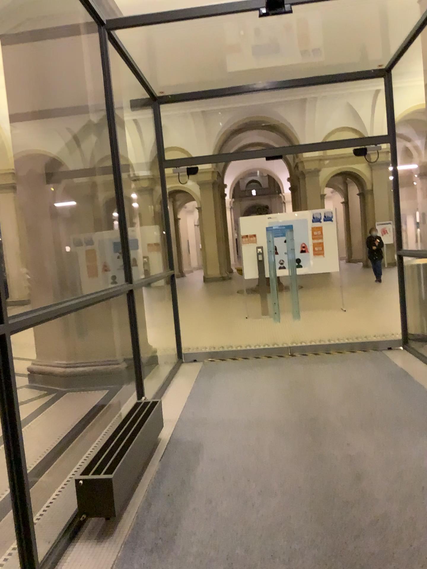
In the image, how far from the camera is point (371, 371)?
4.63 meters

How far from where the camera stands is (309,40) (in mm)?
4336

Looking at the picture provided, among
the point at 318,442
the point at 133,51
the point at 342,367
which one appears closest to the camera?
the point at 318,442

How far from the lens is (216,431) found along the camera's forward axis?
354cm

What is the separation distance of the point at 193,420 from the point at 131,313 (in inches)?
38.9

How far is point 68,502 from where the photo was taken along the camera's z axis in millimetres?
2605

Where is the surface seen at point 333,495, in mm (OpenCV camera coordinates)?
(644, 1157, 2523)

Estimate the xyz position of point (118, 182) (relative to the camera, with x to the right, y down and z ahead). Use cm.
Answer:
(-77, -78, 387)

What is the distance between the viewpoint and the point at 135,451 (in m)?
3.03

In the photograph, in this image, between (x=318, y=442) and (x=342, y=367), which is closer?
(x=318, y=442)

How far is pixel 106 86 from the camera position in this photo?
12.5 ft

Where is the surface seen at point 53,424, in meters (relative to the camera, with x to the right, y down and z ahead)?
(-1.36, 1.25, 4.05)

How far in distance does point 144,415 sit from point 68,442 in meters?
0.55

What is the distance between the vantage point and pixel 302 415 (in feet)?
12.2

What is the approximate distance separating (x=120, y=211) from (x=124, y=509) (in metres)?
2.23

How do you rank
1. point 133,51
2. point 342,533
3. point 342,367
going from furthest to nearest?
1. point 342,367
2. point 133,51
3. point 342,533

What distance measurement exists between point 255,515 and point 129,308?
1876 millimetres

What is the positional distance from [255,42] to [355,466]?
143 inches

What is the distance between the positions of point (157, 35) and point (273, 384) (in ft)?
10.8

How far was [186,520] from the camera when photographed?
95.0 inches

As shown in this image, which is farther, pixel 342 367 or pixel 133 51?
pixel 342 367

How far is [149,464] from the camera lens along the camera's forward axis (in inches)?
118
